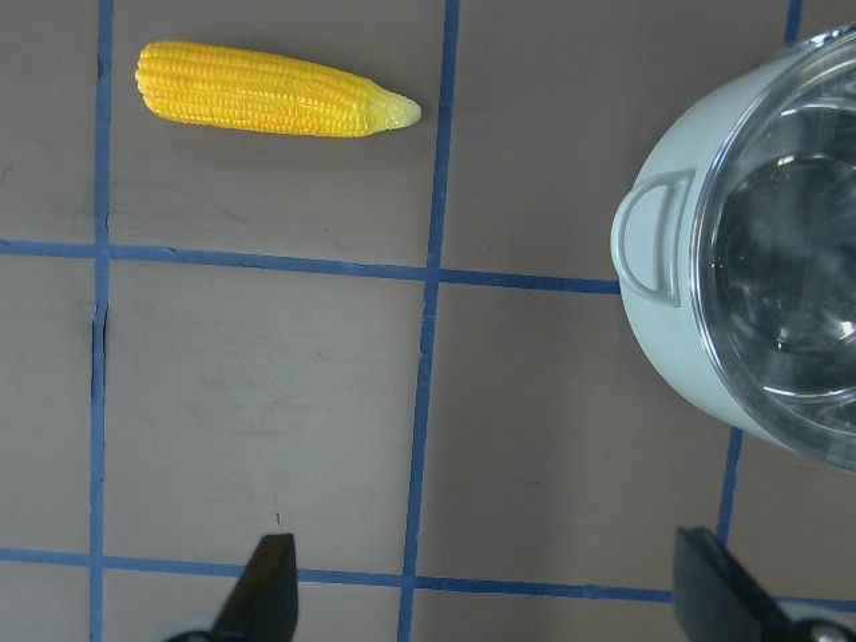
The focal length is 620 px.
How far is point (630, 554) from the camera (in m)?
0.479
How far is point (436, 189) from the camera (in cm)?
44.6
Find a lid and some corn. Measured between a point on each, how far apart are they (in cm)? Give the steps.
Lid: pixel (773, 233), depth ≈ 41.7 cm
Corn: pixel (194, 83), depth ≈ 39.3 cm
Gap across the image ≈ 39.2 cm
Depth gap = 41.7 − 39.3 = 2.4 cm
Distance = √(gap across the image² + depth gap²) = √(39.2² + 2.4²) = 39.3 cm
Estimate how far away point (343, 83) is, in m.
0.399
